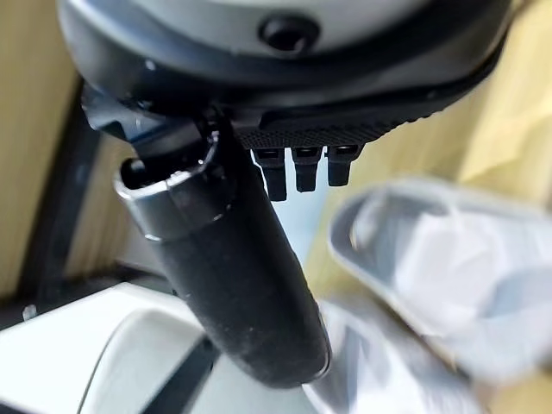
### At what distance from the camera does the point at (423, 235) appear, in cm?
Roughly 18.3 centimetres.

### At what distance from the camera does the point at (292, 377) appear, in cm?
Roughly 9.0 centimetres.

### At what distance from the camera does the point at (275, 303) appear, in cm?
Roughly 7.4 centimetres.

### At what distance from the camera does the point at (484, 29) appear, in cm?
Roughly 4.5 centimetres.

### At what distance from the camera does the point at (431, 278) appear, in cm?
Roughly 17.3 centimetres.

